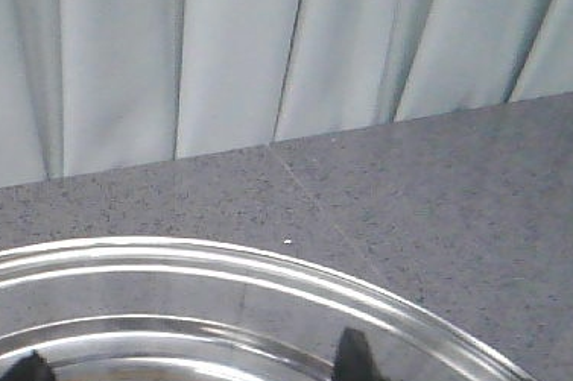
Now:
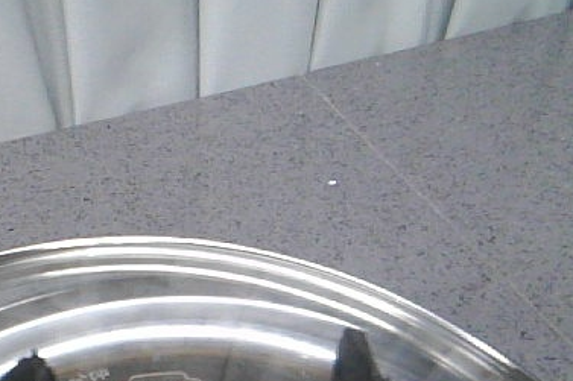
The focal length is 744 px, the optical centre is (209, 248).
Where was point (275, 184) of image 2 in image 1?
[238, 240]
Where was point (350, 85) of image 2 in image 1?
[309, 156]
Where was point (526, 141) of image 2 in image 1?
[457, 216]
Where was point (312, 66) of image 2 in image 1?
[276, 137]
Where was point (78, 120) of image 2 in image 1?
[66, 173]
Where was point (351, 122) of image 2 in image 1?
[308, 189]
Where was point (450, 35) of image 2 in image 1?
[398, 119]
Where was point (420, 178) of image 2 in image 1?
[364, 242]
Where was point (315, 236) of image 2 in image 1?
hidden
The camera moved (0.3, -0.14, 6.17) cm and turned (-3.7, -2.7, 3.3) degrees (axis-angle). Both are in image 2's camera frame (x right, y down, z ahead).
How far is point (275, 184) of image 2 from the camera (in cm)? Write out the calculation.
Same point in image 1: (238, 240)
Lens distortion: small
Without the rotation = (238, 240) rotated by (3.7, 2.7, -3.3) degrees = (271, 189)
Disparity in y = 189 - 184 = 5 px, too small to triangulate
Depth: about 47.7 cm
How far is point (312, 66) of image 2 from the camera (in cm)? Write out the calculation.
Same point in image 1: (276, 137)
Lens distortion: small
Without the rotation = (276, 137) rotated by (3.7, 2.7, -3.3) degrees = (305, 82)
Disparity in y = 82 - 66 = 16 px
Pixels from centre = 82 - 248 = -166 px
Depth = (focal length * move down - pixels from centre * move ahead) / disparity = (744 * (-0.14) - (-166) * 6.17) / 16 = (-104.16 - (-1024.22)) / 16 = 920.06 / 16 = 57.5 cm
